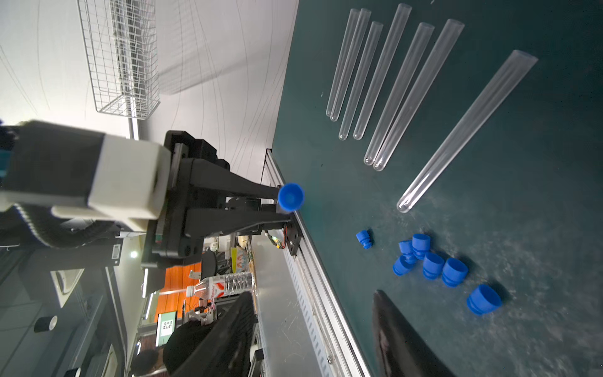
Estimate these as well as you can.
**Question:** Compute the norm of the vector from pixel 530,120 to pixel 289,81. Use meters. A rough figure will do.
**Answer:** About 0.55 meters apart.

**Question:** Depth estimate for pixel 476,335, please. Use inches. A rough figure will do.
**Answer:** 7 inches from the camera.

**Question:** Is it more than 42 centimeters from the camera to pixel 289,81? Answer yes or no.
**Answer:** yes

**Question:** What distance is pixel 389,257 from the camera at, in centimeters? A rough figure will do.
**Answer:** Depth: 25 centimeters.

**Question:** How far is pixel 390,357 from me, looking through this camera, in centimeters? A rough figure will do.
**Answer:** 8 centimeters.

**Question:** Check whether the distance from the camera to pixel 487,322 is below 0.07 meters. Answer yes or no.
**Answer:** no

